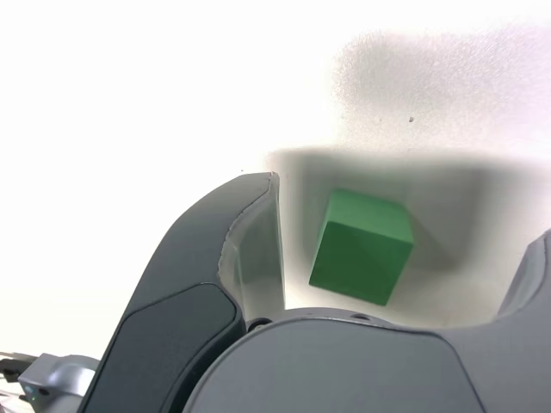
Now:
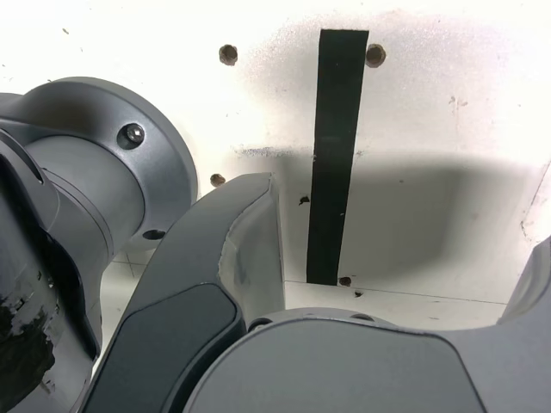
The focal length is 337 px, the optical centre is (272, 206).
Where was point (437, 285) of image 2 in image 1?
out of view
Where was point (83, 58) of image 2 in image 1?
[86, 349]
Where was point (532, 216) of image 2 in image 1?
out of view
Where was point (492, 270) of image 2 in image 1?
out of view
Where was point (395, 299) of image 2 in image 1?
out of view
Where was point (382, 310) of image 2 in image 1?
out of view
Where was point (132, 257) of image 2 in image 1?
out of view
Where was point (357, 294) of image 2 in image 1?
out of view
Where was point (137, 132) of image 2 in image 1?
hidden
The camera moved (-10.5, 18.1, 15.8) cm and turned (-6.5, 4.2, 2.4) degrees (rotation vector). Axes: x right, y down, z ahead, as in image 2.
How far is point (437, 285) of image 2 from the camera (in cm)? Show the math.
Same point in image 1: out of view, so can't triangulate
Estimated depth ≈ 20.9 cm
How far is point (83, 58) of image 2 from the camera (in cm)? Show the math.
Same point in image 1: (86, 349)
Lens distortion: small
Without the rotation = (86, 349) rotated by (6.5, -4.2, -2.4) degrees = (67, 319)
Shift in y = 319 − 58 = 261 px
Pixels from centre = 319 − 206 = 113 px
Depth = (focal length × move down − pixels from centre × move ahead) ÷ shift = (337 × 18.1 − 113 × 15.8) ÷ 261 = (6099.7 − 1785.4) ÷ 261 = 4314.3 ÷ 261 = 16.5 cm
